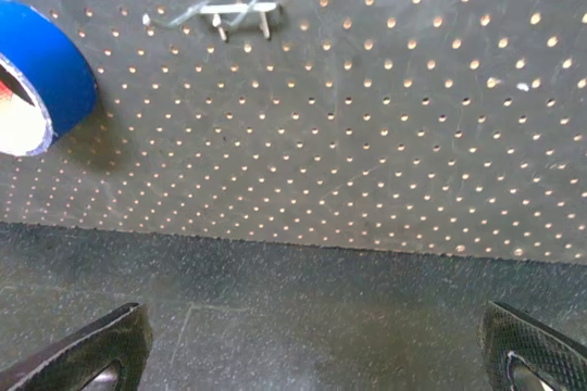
After mirroring the image top-to-bottom, on which side of the gripper, right or left, would the blue tape roll at x=15, y=36 sit?
Answer: Left.
Fill the blank with right or left so the sentence is correct for the camera view: 'The gripper is not to the ___ of the blue tape roll at x=15, y=36.'
Answer: Left.
Of left or right, which half of the picture contains the part of the pegboard at x=428, y=126?
Answer: Right.
